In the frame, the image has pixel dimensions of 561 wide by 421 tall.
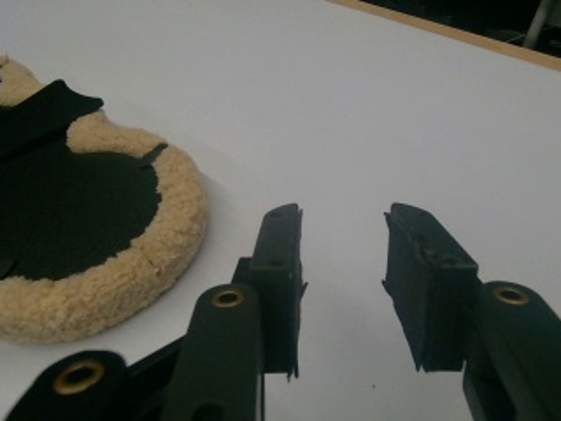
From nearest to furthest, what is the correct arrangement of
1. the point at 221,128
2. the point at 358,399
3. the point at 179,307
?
the point at 358,399 < the point at 179,307 < the point at 221,128

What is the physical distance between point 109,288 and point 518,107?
0.34 metres

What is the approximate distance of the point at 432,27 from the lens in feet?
1.39

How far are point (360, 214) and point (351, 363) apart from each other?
0.09m

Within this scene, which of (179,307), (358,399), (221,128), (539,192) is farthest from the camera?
(221,128)

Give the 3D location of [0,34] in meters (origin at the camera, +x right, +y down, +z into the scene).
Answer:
(-0.287, -0.182, 0.417)

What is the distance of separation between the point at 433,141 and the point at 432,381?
18.2 centimetres

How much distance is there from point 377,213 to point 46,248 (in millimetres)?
184

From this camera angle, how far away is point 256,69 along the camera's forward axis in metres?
0.36

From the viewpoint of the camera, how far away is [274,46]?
392 millimetres

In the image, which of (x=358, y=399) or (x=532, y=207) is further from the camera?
(x=532, y=207)

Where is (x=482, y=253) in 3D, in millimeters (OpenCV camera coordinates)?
(119, 25, 215)

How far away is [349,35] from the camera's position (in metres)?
0.41

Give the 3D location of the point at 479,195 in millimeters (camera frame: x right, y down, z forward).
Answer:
(134, -10, 245)

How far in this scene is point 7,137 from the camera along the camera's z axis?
25.9cm

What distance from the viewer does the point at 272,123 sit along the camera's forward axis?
304mm

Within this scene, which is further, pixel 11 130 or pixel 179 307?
pixel 11 130

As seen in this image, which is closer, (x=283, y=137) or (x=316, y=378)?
(x=316, y=378)

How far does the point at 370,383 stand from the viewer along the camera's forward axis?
0.556 ft

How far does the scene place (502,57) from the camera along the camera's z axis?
0.38 m

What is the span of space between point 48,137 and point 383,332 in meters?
0.24

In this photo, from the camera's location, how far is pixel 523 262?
210 millimetres

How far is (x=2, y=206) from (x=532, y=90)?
1.364 feet
